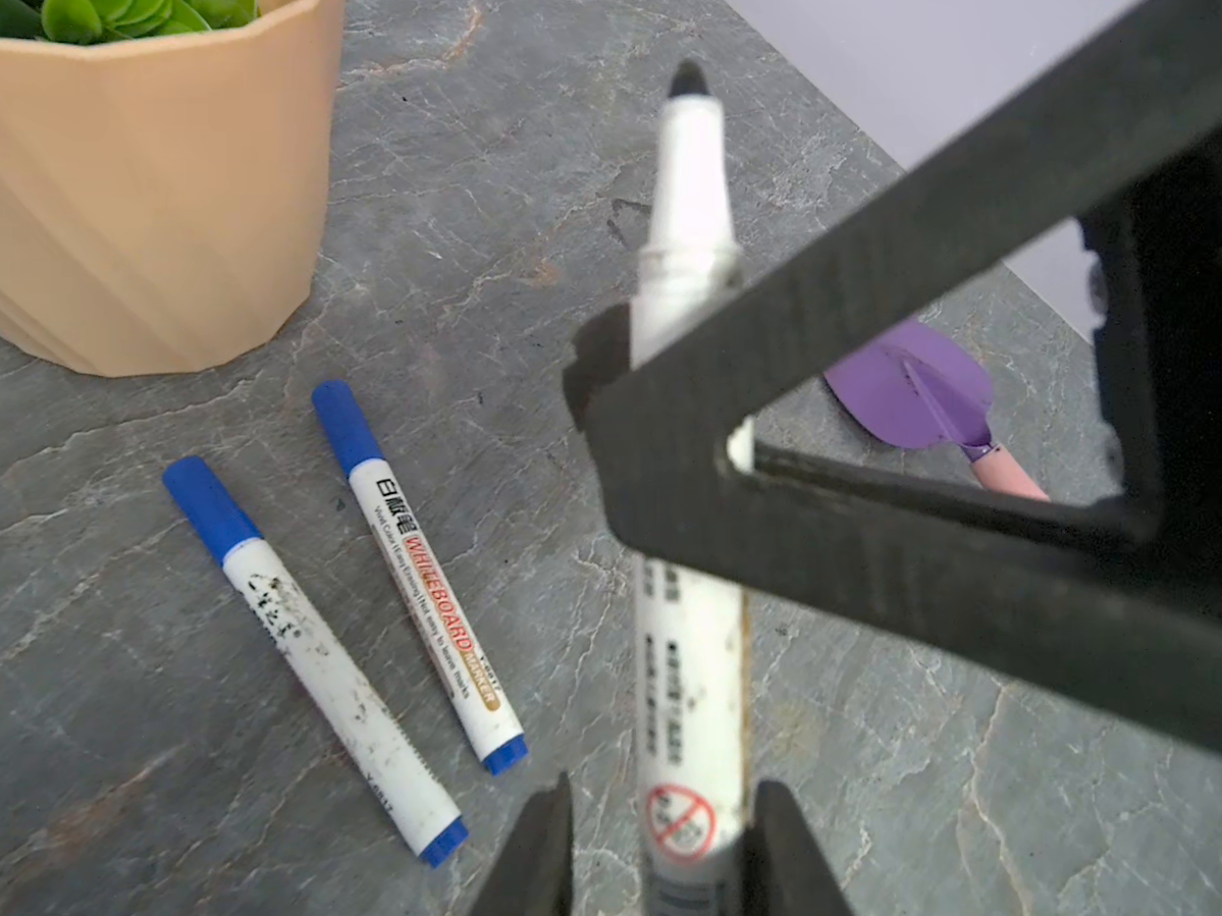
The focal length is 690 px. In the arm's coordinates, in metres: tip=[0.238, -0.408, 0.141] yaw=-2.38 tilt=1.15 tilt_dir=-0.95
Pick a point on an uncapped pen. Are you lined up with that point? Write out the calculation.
Uncapped pen: at (690, 663)
Spot straight below the gripper: (640, 836)
Gap right in the picture ≈ -0.005 m, after correcting for the viewing angle (in raw pixels, the point is right of the landing spot)
Gap up in the picture ≈ 0.010 m
Picture right, in the arm's axes = (cos(yaw), sin(yaw)) = (cos(-2.38), sin(-2.38)) = (-0.724, -0.690)
Picture up, in the arm's axes = (-sin(yaw), cos(yaw)) = (0.690, -0.724)
Move = gap right · picture right + gap up · picture up = -0.005 · (-0.724, -0.690) + 0.010 · (0.690, -0.724) = (0.011, -0.004) m
New position = tip + move = (0.238, -0.408) + (0.011, -0.004) = (0.249, -0.412) m
Length of the move = √(0.011² + (-0.004)²) = 0.012 m
Lined up (within 0.02 m)? 0.012 < 0.02, so yes
